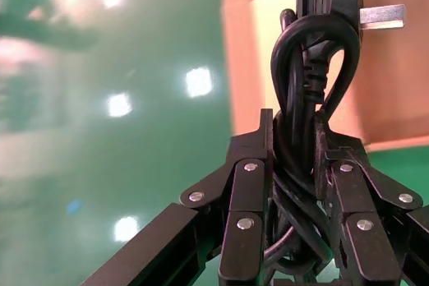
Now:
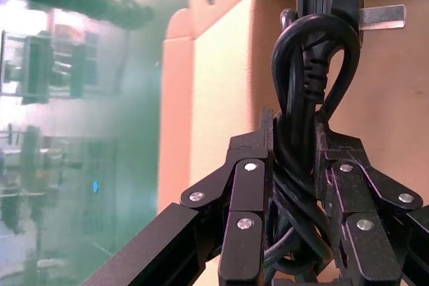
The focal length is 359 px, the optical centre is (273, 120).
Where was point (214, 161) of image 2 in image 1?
hidden
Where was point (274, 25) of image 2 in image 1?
out of view
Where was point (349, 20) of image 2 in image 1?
on the gripper
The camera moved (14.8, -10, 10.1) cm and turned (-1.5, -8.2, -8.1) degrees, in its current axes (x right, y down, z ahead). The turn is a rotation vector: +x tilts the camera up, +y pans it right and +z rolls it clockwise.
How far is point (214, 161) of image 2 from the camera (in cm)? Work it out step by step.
In image 1: hidden, so can't triangulate
Depth ≈ 35.5 cm
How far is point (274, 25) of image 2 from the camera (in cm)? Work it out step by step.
In image 1: out of view, so can't triangulate
Depth ≈ 29.8 cm
